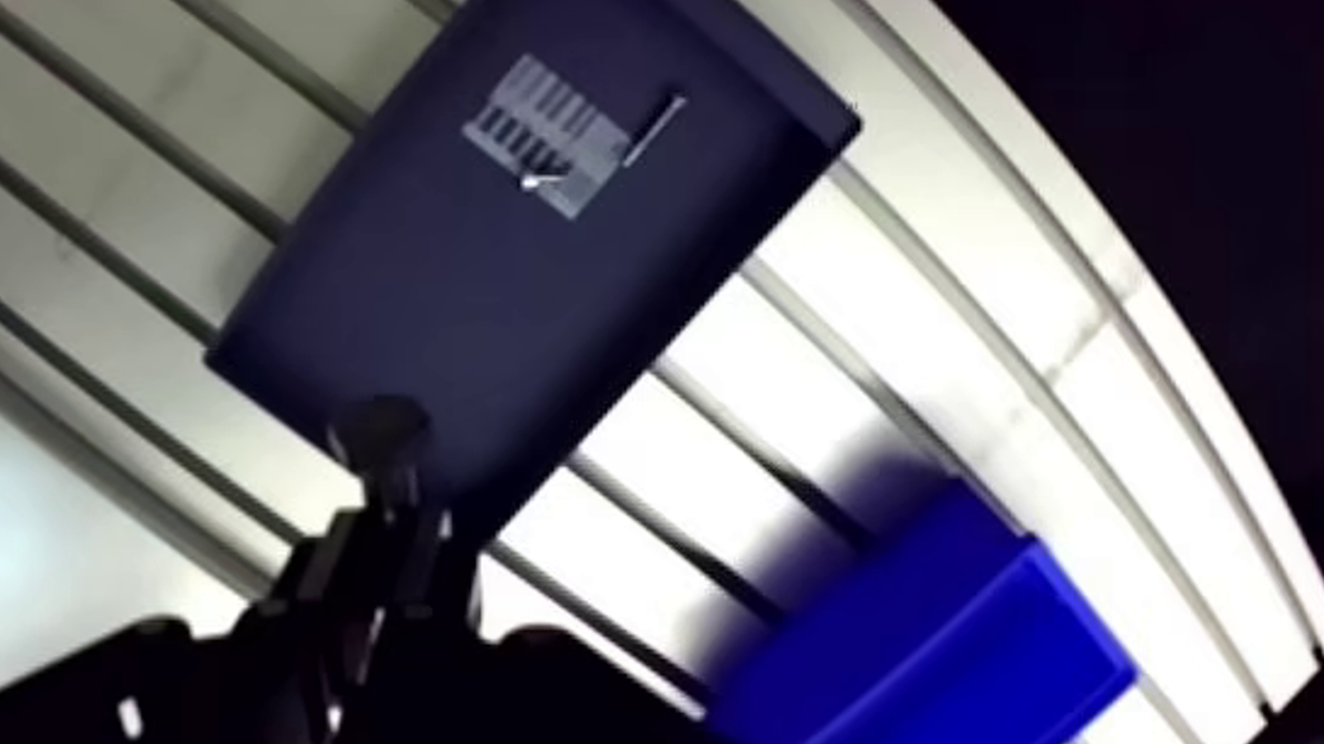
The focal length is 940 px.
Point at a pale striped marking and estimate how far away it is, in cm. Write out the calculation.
Pixel: (542, 125)
Edge pixels: (516, 174), (581, 98)
Apparent size = sqrt((581 - 516)**2 + (174 - 98)**2) = 100 px
True size ~ 3.5 cm
Distance from the camera = focal length * true size / apparent size = 940 * 3.5 / 100 = 32.9 cm
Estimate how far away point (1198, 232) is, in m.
1.148
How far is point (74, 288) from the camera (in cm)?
32.8
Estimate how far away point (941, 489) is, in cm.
37.0
